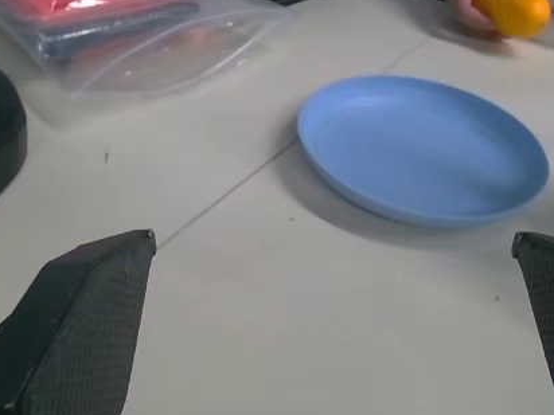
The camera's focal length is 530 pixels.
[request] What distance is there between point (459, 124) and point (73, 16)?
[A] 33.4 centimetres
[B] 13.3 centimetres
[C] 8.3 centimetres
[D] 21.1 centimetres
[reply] A
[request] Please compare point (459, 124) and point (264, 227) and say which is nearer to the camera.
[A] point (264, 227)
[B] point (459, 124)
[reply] A
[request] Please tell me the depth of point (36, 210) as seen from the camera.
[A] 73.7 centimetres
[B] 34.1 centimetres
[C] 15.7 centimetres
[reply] B
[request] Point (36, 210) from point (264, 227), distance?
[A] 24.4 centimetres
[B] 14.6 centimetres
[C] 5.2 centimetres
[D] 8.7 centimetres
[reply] B
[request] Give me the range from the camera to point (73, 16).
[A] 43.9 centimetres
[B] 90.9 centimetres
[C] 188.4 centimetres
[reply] A
